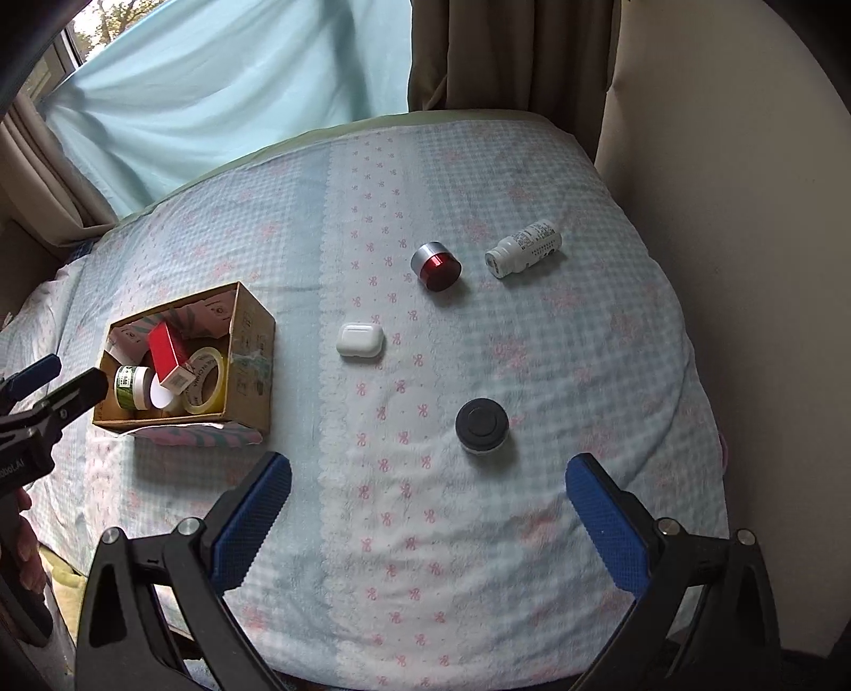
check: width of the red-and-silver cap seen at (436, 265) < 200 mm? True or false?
true
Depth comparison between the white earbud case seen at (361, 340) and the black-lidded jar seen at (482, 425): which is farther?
white earbud case
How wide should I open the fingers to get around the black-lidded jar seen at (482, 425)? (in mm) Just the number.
53
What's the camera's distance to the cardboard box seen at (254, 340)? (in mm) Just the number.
369
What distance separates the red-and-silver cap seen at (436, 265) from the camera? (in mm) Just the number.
387
